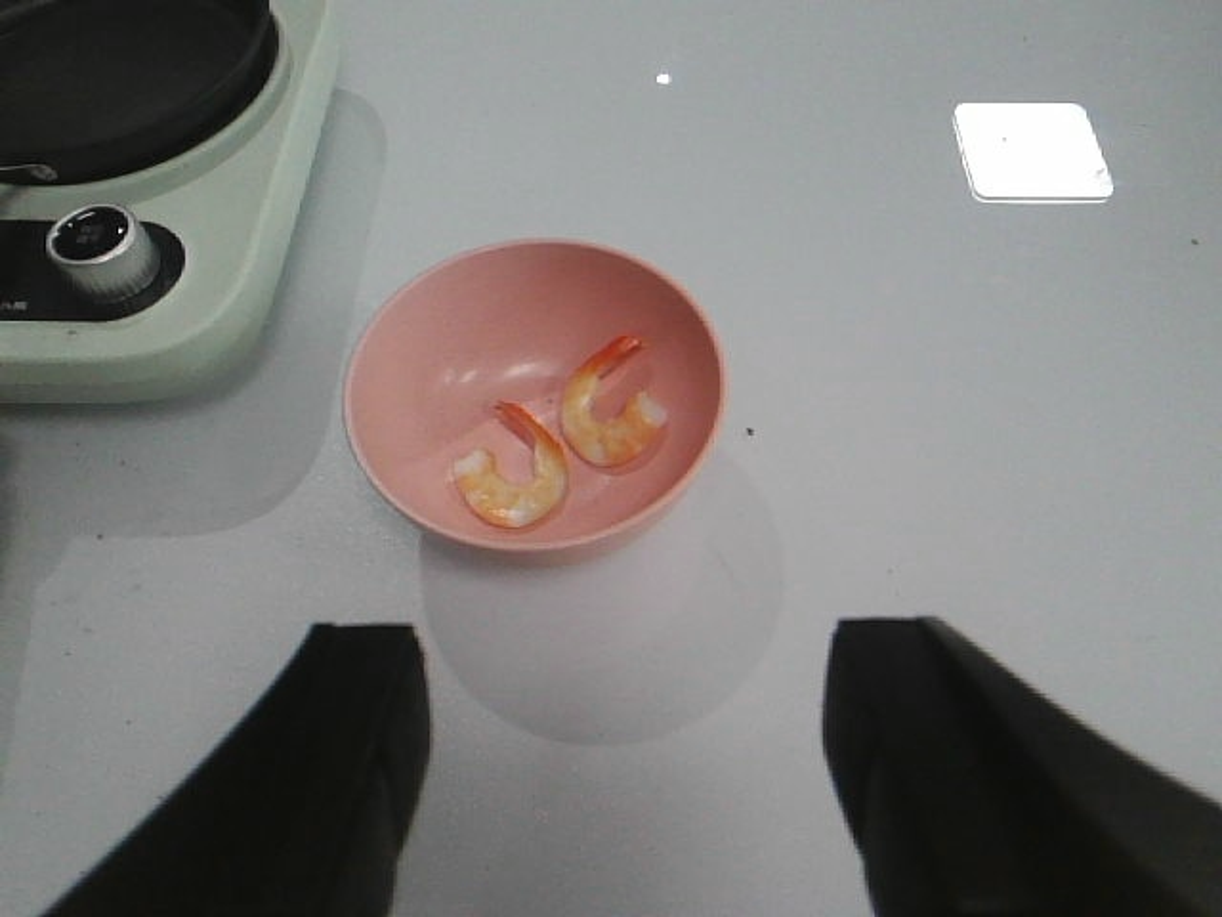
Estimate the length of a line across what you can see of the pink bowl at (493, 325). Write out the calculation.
True size ≈ 13.1 cm
Opposite edges: (351, 362), (716, 429)
Apparent size = sqrt((716 - 351)^2 + (429 - 362)^2) = 371 px
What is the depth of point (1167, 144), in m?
0.48
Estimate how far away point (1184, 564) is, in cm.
35.3
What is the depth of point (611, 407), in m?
0.38
